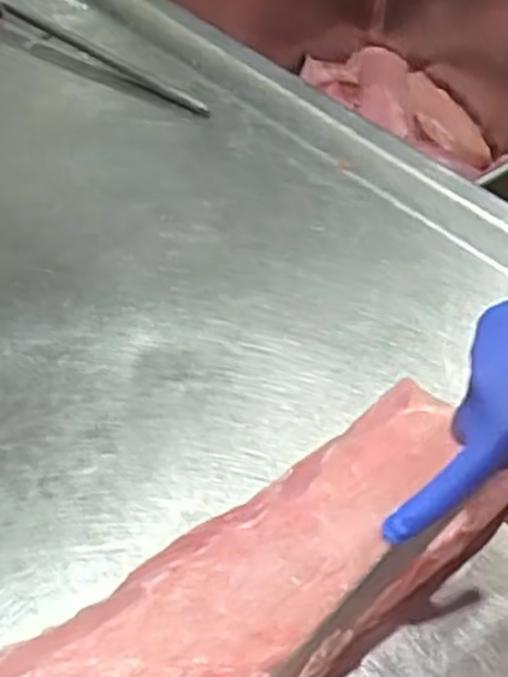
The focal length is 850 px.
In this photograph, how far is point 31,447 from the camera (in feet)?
2.00

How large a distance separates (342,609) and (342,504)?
0.226 feet

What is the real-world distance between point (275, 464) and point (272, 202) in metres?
0.27

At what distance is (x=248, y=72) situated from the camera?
856mm

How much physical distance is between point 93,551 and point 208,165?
386mm

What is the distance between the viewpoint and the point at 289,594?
46.7 centimetres

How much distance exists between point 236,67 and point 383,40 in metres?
0.94

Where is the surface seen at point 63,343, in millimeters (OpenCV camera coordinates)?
(-146, 5, 669)

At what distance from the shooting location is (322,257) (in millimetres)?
726

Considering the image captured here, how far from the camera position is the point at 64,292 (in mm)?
696

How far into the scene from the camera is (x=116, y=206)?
758 millimetres

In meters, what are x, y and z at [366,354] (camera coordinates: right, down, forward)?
(0.088, 0.012, 0.663)

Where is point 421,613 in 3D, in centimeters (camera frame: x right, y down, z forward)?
(10.6, 17.5, 51.8)

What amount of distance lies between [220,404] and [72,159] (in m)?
0.30

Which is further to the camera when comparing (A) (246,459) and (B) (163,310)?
(B) (163,310)

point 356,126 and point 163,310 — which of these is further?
point 356,126

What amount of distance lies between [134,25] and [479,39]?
0.88 m

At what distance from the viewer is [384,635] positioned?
19.90 inches

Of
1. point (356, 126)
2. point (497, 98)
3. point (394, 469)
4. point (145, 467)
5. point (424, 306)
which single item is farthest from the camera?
point (497, 98)

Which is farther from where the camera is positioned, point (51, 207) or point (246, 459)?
point (51, 207)

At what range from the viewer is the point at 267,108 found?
2.735 ft

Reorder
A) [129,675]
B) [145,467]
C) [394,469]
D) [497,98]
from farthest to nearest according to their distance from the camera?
[497,98], [145,467], [394,469], [129,675]

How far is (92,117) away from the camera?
839mm
